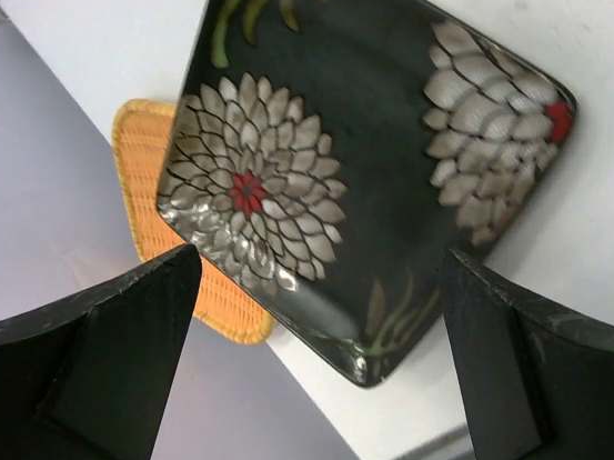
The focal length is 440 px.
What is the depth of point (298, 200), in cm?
25.8
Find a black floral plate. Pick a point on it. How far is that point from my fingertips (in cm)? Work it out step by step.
Where the fingertips would meet: pixel (316, 257), depth ≈ 14.9 cm
Black floral plate: pixel (356, 137), depth ≈ 22.9 cm
Ahead = object depth − fingertip depth = 22.9 − 14.9 = 8.0 cm
Right of the fingertips ≈ 1.8 cm
Down from the fingertips ≈ -5.4 cm
Straight-line distance = √(ahead² + right² + down²) = √(8.0² + 1.8² + (-5.4)²) = 9.8 cm
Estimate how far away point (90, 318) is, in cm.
8.5
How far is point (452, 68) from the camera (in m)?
0.191
